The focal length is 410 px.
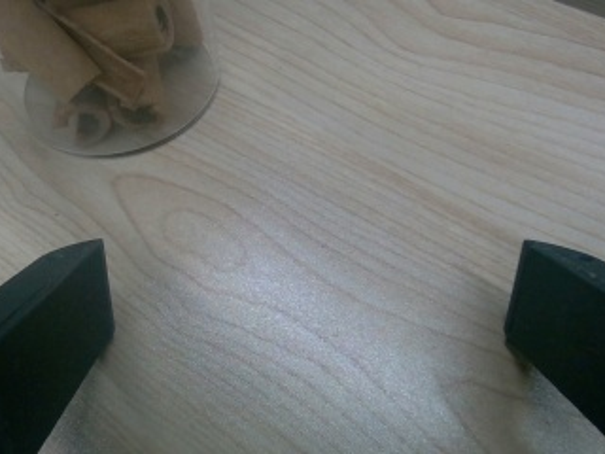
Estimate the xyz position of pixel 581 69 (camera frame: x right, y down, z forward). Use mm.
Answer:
(91, -52, 141)

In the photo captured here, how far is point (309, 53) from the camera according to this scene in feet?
0.454

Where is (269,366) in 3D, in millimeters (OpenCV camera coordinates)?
(-8, 31, 92)

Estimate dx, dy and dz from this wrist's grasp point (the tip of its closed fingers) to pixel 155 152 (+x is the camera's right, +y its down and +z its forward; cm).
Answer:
(-4.3, -2.8, 0.4)

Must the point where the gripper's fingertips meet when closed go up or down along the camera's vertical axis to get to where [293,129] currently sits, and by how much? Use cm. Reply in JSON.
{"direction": "up", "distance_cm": 3.6}

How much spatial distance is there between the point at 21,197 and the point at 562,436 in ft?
0.468

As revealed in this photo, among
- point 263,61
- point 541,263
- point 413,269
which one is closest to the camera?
point 541,263

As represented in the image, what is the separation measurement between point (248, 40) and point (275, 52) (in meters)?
0.011

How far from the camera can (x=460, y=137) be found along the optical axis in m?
0.125

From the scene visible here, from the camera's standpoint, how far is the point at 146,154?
0.116 m

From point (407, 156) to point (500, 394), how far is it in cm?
6.5

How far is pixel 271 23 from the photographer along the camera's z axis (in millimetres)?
144

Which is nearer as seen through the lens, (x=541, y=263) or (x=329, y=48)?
(x=541, y=263)

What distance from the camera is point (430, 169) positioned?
0.391 feet

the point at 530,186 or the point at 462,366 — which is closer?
the point at 462,366

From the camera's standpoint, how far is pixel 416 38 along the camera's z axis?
144 mm

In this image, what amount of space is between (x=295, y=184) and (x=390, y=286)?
0.037m

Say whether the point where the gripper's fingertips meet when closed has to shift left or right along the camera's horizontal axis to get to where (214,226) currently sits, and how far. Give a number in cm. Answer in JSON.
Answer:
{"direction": "left", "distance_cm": 2.3}

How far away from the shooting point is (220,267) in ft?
0.335

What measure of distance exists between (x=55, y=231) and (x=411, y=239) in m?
0.093

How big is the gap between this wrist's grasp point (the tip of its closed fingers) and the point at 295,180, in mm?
20

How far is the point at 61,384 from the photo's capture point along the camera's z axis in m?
0.064

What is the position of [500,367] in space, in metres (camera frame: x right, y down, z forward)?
(0.044, 0.032, 0.095)

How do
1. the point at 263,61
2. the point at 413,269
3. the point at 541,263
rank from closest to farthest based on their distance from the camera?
1. the point at 541,263
2. the point at 413,269
3. the point at 263,61

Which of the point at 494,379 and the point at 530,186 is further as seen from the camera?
the point at 530,186

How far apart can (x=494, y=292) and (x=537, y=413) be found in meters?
0.027

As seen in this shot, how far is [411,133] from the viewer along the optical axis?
0.125m
